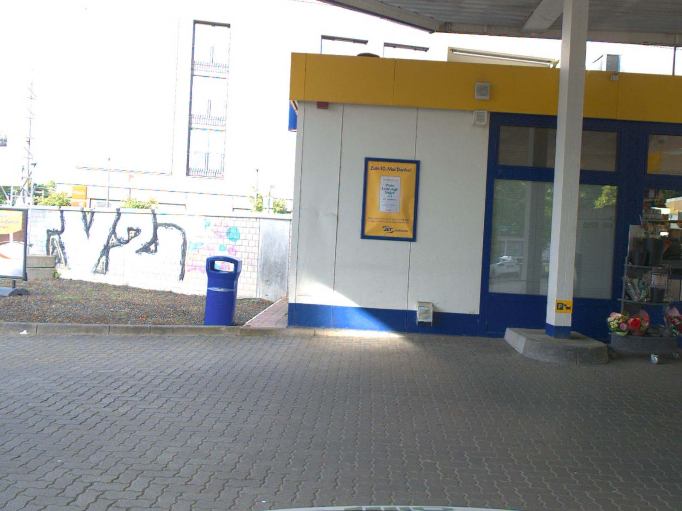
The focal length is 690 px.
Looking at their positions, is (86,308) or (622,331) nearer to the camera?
(622,331)

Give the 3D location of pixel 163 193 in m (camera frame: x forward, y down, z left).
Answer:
(39.25, -3.35, 10.04)

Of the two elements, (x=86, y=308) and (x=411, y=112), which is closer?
(x=411, y=112)

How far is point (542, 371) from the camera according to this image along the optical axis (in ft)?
24.1

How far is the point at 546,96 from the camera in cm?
904

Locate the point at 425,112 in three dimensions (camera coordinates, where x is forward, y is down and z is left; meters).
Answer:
(9.19, -1.83, -1.13)

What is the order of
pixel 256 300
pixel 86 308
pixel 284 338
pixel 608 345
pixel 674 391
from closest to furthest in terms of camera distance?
pixel 674 391 → pixel 608 345 → pixel 284 338 → pixel 86 308 → pixel 256 300

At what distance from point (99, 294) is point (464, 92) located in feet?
30.2

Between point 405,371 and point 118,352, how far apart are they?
11.4 ft

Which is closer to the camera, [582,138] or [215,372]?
[215,372]

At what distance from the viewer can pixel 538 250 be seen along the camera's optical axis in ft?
30.5

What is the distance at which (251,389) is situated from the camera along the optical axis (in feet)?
21.0

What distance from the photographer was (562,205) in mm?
8345

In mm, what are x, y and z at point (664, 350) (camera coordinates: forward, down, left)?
(7976, 1066, -3803)

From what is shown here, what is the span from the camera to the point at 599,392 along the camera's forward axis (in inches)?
257

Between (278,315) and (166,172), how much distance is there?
99.7 ft

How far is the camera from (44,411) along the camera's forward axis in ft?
18.9

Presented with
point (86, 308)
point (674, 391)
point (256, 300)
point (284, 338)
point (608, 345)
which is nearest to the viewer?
point (674, 391)

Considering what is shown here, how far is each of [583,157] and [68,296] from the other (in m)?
9.30

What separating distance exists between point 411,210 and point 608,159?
2.76 m

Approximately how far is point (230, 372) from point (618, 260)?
5400mm

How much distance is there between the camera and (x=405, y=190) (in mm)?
9172

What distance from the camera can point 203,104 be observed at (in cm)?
3960
